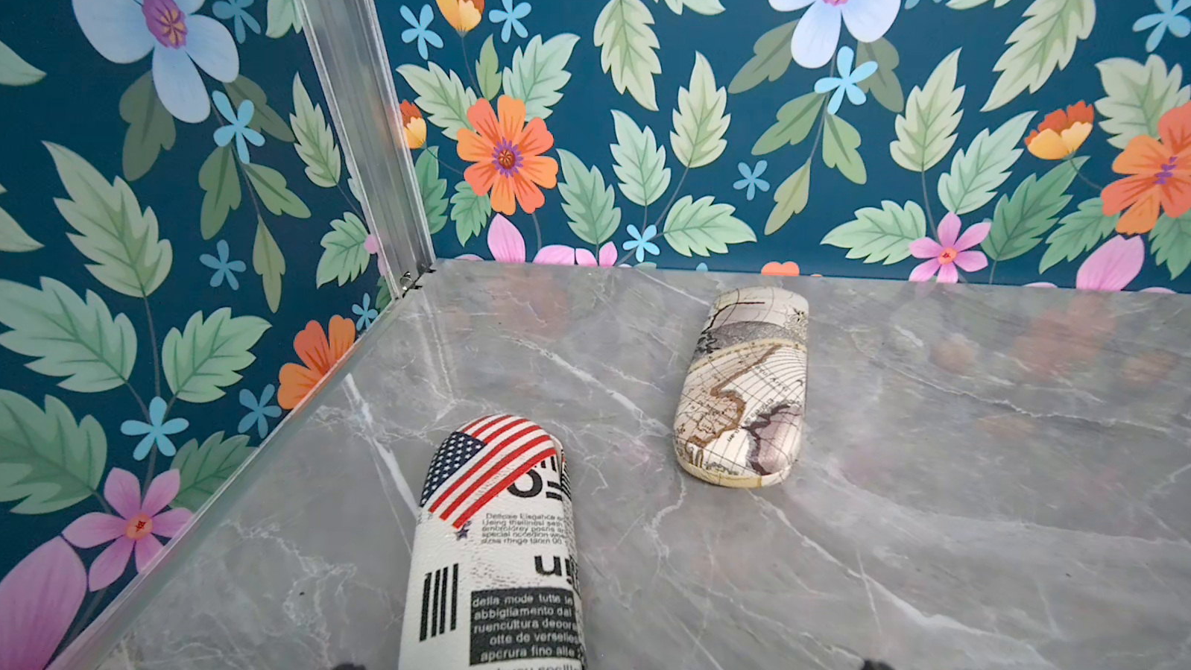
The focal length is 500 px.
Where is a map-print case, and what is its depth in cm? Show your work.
Pixel: (748, 387)
Endpoints: (685, 378), (806, 393)
Span in pixels = sqrt((806 - 685)^2 + (393 - 378)^2) = 122 px
Physical span ≈ 6.0 cm
Depth = focal length * physical span / span in pixels = 500 * 6.0 / 122 = 24.6 cm
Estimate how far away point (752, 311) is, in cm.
28.6
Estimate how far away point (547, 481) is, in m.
0.213
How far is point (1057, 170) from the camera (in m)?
0.353
